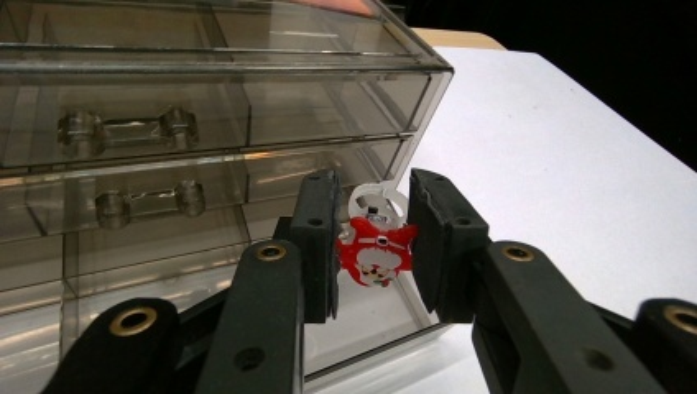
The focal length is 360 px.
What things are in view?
Gripper, small red and white trinket, clear drawers, white tabletop

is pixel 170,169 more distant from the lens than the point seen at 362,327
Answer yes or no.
no

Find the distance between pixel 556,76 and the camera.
roughly 460mm

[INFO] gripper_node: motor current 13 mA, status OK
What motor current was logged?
13 mA

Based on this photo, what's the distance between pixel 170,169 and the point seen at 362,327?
roughly 110mm

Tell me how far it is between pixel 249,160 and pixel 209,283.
roughly 67mm

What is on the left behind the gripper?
It is a clear plastic drawer unit.

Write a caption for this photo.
A black gripper holds a small red and white trinket in front of clear plastic drawers.

